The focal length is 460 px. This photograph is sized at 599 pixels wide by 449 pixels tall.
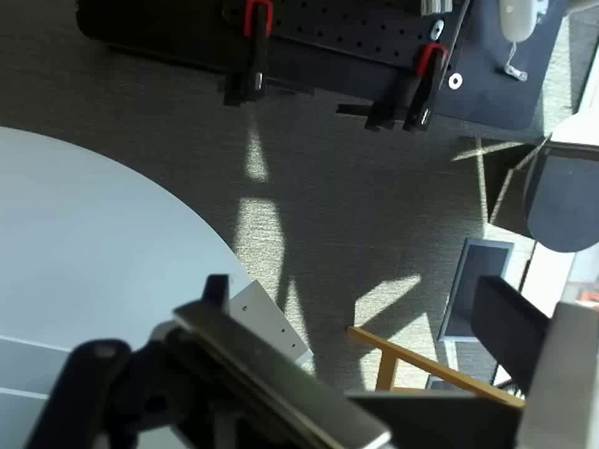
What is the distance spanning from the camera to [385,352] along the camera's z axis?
1.605 meters

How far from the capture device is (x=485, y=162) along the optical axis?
172.8 centimetres

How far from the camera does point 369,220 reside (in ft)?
5.301

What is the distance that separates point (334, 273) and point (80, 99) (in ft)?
3.200

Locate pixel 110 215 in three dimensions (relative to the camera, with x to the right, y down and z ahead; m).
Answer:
(-0.282, -0.014, 0.663)

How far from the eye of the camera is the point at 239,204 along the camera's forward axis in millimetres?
1464

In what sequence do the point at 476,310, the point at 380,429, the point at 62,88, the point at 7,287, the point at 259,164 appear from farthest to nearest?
the point at 259,164
the point at 62,88
the point at 7,287
the point at 476,310
the point at 380,429

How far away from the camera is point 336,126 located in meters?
1.523

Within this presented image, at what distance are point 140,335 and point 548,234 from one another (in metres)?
1.322

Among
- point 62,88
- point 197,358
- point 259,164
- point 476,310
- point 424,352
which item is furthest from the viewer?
point 424,352

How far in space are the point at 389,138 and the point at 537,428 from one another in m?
1.566

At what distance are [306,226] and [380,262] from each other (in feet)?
1.052

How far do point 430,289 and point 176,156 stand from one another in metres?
1.039

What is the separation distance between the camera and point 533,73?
2.205 feet

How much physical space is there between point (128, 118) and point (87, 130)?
123mm

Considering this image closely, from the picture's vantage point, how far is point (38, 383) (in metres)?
0.616

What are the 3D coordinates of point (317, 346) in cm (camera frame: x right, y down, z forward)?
(6.3, 43.4, 163.3)

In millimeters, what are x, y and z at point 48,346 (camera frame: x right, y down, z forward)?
(-362, 177, 637)

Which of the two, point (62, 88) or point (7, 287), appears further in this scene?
point (62, 88)

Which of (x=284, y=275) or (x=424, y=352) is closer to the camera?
(x=284, y=275)

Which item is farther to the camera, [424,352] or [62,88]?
[424,352]

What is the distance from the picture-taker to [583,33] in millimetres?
1840

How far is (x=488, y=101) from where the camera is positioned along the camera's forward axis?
0.658 m
